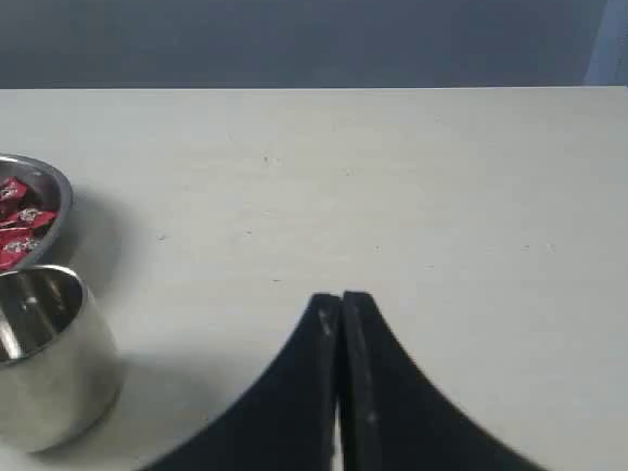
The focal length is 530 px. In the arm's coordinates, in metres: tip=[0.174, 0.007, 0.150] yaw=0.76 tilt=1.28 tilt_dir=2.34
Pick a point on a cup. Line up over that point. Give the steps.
Cup: pixel (49, 368)
Where the gripper would land: below the image
Error right in the image ≈ -0.139 m
Error up in the image ≈ 0.071 m
Image right, in the arm's axes = (cos(yaw), sin(yaw)) = (cos(0.76), sin(0.76)) = (0.725, 0.689)
Image up, in the arm's axes = (-sin(yaw), cos(yaw)) = (-0.689, 0.725)
Move = error right × image right + error up × image up = -0.139 × (0.725, 0.689) + 0.071 × (-0.689, 0.725) = (-0.150, -0.044) m
New position = tip + move = (0.174, 0.007) + (-0.150, -0.044) = (0.024, -0.037) m
Length of the move = √((-0.150)² + (-0.044)²) = 0.156 m
Lined up before moving (within 0.02 m)? 0.156 ≥ 0.02, so no
